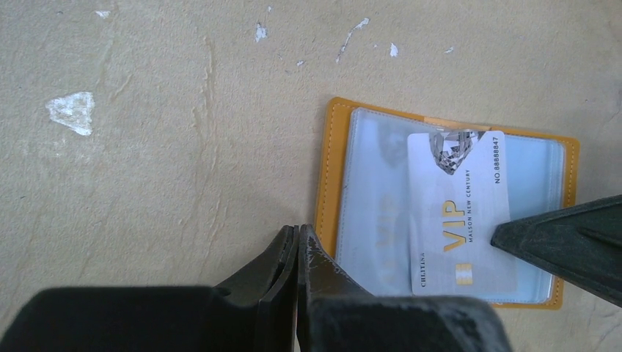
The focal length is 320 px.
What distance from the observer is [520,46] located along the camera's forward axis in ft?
0.642

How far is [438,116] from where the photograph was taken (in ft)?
0.583

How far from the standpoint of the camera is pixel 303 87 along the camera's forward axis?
0.153 metres

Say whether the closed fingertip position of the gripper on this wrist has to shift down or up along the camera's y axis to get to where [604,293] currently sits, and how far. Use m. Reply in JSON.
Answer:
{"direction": "down", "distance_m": 0.025}

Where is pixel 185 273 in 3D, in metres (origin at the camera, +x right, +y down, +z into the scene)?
(-0.058, 0.042, 0.139)

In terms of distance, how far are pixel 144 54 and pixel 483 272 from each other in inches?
7.67

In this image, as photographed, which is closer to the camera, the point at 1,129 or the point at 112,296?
the point at 112,296

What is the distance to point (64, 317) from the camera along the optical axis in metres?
0.031

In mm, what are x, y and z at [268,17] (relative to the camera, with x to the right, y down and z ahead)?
(-22, -76, 147)

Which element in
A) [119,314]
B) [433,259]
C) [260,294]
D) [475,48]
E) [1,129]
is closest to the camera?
[119,314]

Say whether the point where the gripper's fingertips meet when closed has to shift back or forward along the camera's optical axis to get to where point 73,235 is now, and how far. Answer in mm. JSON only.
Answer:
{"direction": "back", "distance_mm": 23}

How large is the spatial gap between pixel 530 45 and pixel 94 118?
0.245 metres

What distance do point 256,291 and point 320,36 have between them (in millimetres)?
129

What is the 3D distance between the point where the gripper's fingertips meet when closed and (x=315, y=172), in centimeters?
3.0

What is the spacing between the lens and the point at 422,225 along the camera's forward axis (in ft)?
0.530

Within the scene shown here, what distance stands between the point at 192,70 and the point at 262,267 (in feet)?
0.312

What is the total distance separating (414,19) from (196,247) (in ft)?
0.534

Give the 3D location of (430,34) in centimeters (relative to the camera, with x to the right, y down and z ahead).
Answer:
(6.4, -8.1, 17.5)

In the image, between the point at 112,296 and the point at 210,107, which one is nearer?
the point at 112,296

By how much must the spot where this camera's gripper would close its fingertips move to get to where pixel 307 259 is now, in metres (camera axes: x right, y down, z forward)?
(0.005, 0.000, -0.051)

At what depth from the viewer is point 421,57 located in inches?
6.83

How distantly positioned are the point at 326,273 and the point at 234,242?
0.071 metres

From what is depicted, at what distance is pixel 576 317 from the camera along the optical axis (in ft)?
0.712

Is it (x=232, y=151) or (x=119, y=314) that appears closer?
(x=119, y=314)

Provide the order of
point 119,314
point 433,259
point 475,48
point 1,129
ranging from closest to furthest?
1. point 119,314
2. point 1,129
3. point 433,259
4. point 475,48

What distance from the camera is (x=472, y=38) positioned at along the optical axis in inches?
7.24

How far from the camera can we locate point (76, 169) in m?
0.125
